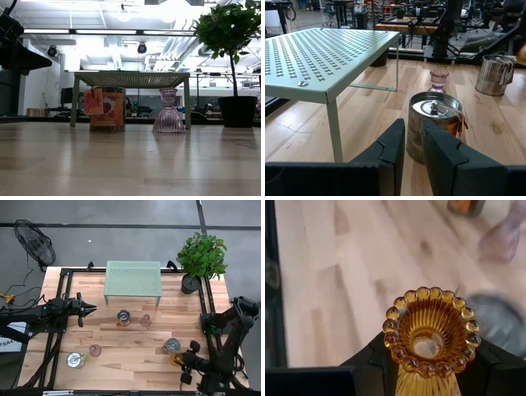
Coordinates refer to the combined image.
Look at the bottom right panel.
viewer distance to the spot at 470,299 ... 27.9 centimetres
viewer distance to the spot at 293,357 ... 24.7 centimetres
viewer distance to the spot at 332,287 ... 30.1 centimetres
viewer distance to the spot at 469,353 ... 6.8 centimetres
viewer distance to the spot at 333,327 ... 26.7 centimetres
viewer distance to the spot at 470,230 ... 36.1 centimetres
